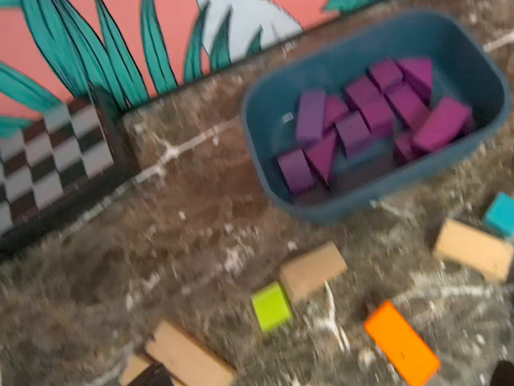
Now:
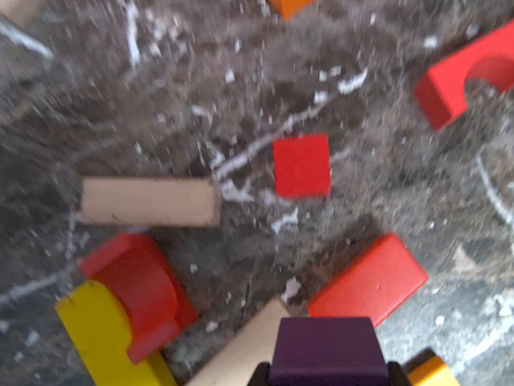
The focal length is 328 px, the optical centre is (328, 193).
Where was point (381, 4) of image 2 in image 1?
[486, 364]
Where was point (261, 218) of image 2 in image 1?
out of view
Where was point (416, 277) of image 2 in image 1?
out of view
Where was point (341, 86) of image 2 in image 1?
out of view
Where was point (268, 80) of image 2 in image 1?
out of view
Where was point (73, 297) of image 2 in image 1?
out of view
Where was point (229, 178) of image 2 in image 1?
out of view
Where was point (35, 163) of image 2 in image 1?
out of view
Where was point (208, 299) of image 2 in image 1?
out of view
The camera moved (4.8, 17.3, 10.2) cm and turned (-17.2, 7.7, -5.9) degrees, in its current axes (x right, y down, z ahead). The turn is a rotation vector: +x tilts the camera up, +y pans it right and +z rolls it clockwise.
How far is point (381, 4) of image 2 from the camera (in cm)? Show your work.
Match in image 1: (486, 364)
Lens distortion: small, but non-square pixels can throw off triangulation
Depth ~ 21.8 cm
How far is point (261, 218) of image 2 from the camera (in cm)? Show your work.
Match in image 1: out of view, so can't triangulate
Depth ~ 20.2 cm
